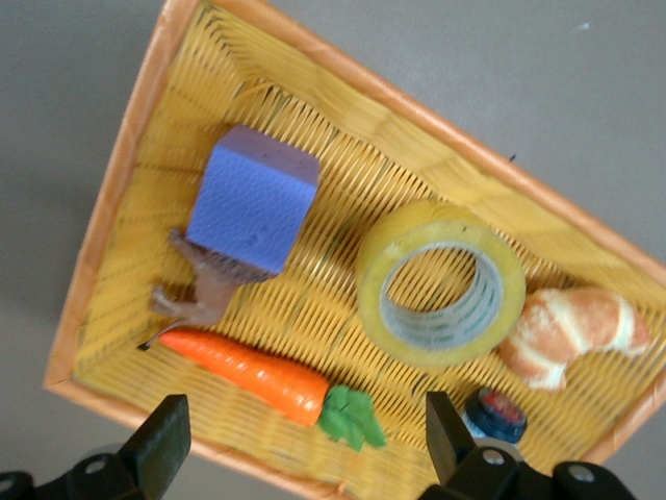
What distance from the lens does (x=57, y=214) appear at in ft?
0.97

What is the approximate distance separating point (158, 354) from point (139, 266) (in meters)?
0.08

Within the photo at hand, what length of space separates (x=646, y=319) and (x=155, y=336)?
36.0 centimetres

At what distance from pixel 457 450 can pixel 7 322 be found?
1.220 feet

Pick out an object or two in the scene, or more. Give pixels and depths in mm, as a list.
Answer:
- carrot [248, 373]: 317 mm
- cube [253, 198]: 223 mm
- tape [441, 283]: 317 mm

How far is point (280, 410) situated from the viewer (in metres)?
0.33

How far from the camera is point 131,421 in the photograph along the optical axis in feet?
0.94

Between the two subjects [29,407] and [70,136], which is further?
[29,407]

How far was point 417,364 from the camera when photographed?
285 millimetres

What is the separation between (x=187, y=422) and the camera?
0.491 ft

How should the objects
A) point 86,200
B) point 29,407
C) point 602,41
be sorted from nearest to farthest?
point 602,41 < point 86,200 < point 29,407

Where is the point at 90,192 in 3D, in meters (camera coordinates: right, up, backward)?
(-0.178, 0.043, -0.290)

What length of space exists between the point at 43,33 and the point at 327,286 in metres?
0.25

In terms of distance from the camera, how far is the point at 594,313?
10.60 inches

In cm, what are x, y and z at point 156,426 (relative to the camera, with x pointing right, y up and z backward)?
(-5.5, -5.4, -12.4)

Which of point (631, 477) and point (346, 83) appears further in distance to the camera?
point (631, 477)

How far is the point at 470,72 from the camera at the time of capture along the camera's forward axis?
0.26m

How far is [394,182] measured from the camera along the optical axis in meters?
0.28
